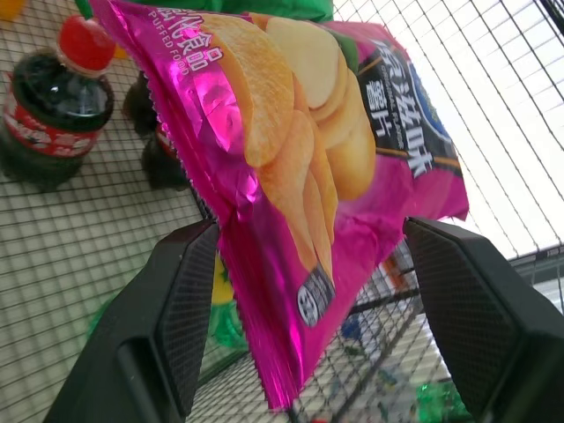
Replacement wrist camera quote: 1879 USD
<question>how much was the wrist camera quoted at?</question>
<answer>1879 USD</answer>
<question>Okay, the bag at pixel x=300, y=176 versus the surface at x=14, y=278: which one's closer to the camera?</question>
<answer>bag at pixel x=300, y=176</answer>
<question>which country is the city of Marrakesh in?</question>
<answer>Morocco</answer>
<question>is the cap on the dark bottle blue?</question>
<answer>No, the bottle's cap is red.</answer>
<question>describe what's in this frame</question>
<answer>A shiny pink snack bag sits between two dark gripper fingers over a wire basket, with a red-capped bottle of dark liquid and some green items nearby.</answer>
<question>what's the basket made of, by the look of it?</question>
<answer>Metal wire, it seems</answer>
